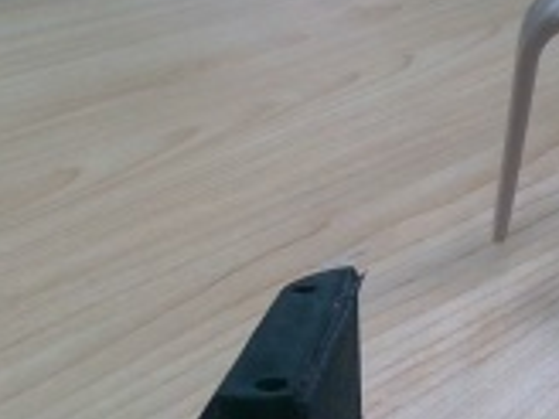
Q1. Which has the larger depth value, the surface at x=448, y=277 or the surface at x=86, y=114?
A1. Farther: the surface at x=86, y=114

Q2. How far from the camera would you say the surface at x=315, y=195 is? Measure in m. No need to be exact.
A2. Looks like 0.27 meters.

Q3. does the surface at x=216, y=260 exceed 0.37 meters in distance from the camera
Write 1 for yes and 0 for no.
A3. 0

Q4. Quick one: the surface at x=352, y=8 or the surface at x=199, y=154, which is farther out from the camera?
A4. My answer is the surface at x=352, y=8.

